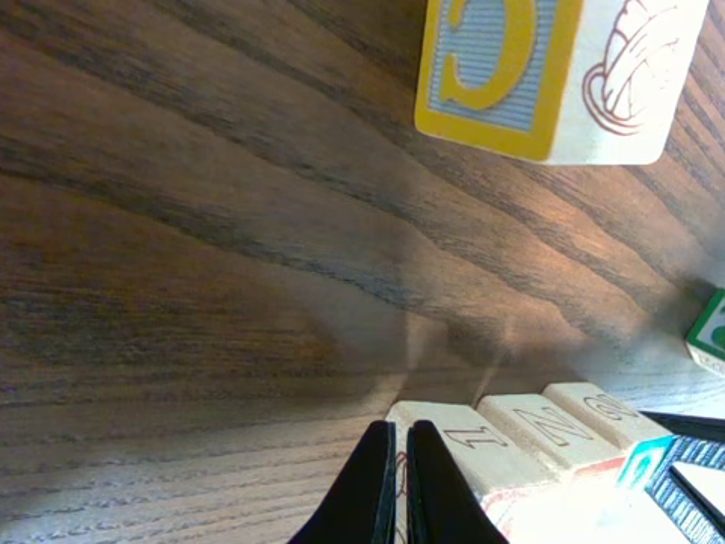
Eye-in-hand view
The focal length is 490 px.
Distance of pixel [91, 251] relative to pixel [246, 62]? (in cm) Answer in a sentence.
The Euclidean distance from pixel [246, 62] to pixel [91, 251] measures 3.2cm.
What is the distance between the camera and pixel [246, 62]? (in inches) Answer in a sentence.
The camera sees pixel [246, 62] at a depth of 2.6in.
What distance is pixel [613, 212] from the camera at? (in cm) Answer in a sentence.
The camera is separated from pixel [613, 212] by 13.3cm.
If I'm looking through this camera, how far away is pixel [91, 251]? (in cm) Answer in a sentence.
From the viewpoint of this photo, pixel [91, 251] is 6.6cm away.
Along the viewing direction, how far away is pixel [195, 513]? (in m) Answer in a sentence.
Pixel [195, 513] appears at a camera distance of 0.092m.
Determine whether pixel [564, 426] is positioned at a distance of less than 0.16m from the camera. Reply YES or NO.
YES
